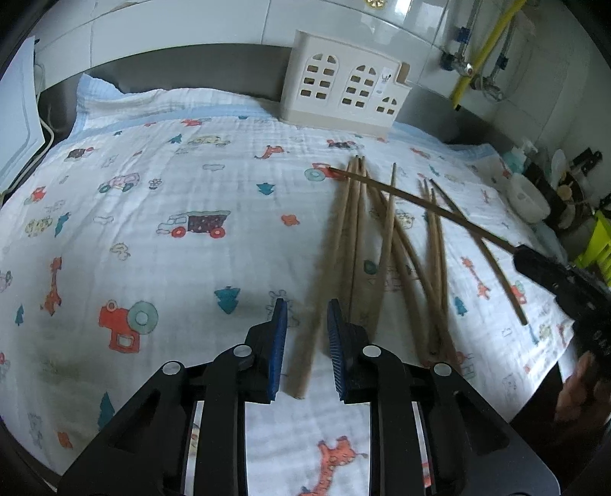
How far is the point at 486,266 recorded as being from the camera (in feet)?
0.69

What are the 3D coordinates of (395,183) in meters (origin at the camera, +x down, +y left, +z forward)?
(-0.075, -0.104, 0.260)

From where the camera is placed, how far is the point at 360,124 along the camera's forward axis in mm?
330

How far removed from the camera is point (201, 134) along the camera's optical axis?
0.816ft

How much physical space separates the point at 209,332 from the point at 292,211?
11.6cm

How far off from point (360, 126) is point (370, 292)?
286 mm

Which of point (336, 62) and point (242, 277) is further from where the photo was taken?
point (336, 62)

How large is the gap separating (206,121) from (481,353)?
41.6cm

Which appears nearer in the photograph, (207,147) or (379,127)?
(207,147)

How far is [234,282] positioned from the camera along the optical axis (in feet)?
0.47

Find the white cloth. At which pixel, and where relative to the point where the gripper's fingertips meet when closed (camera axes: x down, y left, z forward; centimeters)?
[153, 267], offset (-2.1, 10.3, 0.3)

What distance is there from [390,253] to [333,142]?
0.612 ft

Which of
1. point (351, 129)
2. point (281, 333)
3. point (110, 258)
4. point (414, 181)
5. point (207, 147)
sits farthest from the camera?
point (351, 129)

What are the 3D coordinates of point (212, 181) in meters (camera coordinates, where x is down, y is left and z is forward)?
(-0.059, 0.086, 0.197)

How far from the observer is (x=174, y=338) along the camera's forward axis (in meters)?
0.11

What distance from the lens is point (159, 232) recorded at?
151 mm

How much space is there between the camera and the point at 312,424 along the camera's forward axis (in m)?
0.10

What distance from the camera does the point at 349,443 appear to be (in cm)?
9.4
